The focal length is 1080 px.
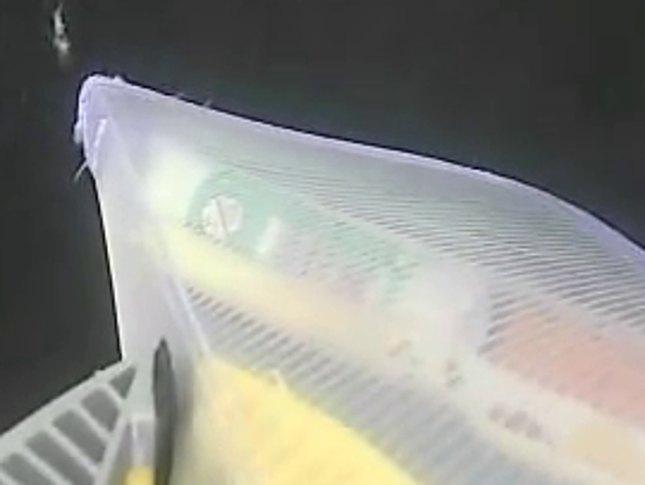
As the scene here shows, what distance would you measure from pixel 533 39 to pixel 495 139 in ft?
0.088

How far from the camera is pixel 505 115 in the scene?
0.271m

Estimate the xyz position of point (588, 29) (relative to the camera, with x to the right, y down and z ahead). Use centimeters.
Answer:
(6.7, -5.4, 27.5)

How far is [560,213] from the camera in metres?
0.271

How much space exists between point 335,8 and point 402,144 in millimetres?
37

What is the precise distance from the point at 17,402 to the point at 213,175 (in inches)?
2.80

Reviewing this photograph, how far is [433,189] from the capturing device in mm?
258

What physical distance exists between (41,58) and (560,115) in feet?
0.419

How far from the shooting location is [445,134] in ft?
0.880

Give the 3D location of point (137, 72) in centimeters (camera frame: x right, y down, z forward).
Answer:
(-4.3, -3.9, 24.9)

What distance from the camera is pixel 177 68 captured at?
25.1 cm

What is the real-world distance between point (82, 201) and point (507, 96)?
107 mm

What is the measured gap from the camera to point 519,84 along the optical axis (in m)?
0.272

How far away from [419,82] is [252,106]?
42 millimetres

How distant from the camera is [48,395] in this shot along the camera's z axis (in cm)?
24.8

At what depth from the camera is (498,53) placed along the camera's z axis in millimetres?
270

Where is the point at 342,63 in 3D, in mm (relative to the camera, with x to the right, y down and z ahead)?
(5, -43, 260)

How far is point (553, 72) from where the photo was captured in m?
0.274
